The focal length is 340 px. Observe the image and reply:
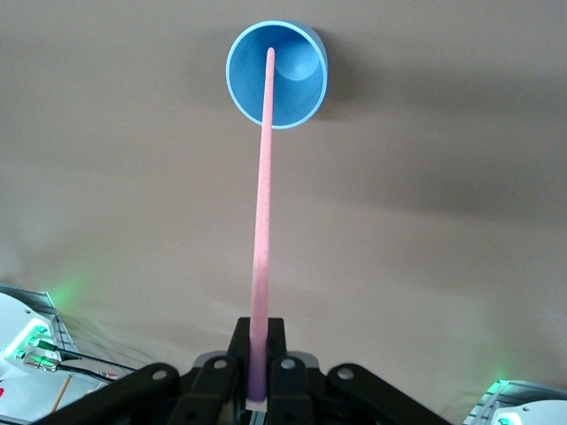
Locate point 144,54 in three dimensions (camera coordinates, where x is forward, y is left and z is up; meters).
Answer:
(0.374, 0.155, 0.176)

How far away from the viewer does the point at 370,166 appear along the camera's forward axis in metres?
0.401

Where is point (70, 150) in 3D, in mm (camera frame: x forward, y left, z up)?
(465, 294, 86)

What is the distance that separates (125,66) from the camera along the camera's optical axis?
386 mm

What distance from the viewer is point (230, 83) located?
0.268 m

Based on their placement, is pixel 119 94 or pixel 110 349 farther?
pixel 110 349

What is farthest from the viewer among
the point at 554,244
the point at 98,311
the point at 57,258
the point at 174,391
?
the point at 98,311

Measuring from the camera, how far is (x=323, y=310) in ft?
1.810

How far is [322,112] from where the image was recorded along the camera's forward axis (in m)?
0.376

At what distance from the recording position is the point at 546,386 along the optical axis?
56.3 cm

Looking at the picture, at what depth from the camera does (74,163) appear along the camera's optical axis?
1.557 feet

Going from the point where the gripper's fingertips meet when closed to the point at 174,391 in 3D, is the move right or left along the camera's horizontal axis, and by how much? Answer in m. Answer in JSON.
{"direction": "left", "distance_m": 0.025}

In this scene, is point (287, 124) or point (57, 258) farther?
point (57, 258)

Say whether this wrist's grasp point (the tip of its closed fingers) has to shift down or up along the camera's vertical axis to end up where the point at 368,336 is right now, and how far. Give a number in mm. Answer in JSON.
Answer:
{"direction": "down", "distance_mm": 144}

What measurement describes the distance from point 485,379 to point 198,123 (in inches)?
24.25

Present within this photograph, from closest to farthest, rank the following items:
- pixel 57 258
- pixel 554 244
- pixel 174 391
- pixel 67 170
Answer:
1. pixel 174 391
2. pixel 554 244
3. pixel 67 170
4. pixel 57 258

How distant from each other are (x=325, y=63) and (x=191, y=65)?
0.604 feet

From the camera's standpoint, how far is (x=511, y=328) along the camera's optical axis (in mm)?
505

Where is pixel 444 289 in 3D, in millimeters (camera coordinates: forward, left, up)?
(485, -226, -108)

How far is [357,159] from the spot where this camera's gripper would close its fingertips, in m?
0.282

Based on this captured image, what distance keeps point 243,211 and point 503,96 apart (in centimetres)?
32.5

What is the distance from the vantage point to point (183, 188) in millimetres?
465

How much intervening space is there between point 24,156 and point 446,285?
0.626 meters

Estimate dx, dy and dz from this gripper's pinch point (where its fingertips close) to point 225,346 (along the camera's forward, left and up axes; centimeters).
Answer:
(49.5, 10.5, -19.6)

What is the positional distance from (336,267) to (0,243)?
590 mm

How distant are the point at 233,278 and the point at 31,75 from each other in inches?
14.86

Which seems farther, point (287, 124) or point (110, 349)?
point (110, 349)
